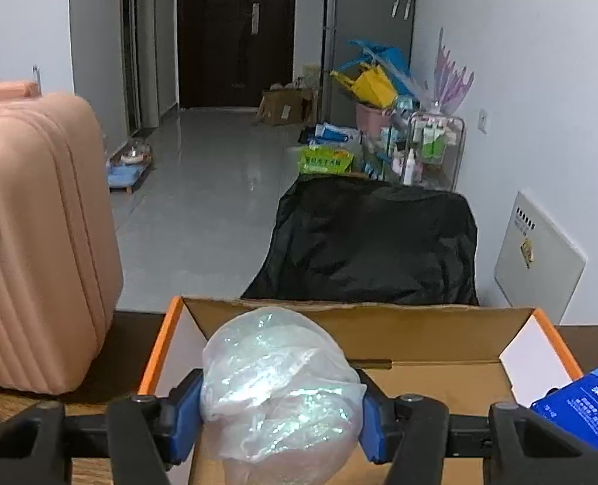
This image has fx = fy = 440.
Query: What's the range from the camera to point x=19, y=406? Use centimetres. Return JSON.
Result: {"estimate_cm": 30.5}
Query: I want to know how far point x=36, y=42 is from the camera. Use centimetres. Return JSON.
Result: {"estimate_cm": 198.1}
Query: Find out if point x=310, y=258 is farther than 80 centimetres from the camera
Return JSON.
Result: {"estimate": true}
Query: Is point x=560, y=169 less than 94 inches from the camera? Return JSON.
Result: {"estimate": true}
